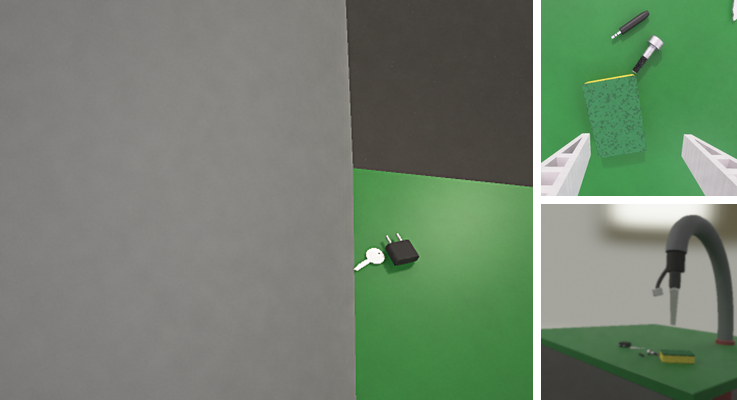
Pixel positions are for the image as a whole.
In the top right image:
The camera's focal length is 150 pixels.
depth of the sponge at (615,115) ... 18.3 centimeters
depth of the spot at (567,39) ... 18.2 centimeters
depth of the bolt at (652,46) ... 18.3 centimeters
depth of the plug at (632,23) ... 18.0 centimeters
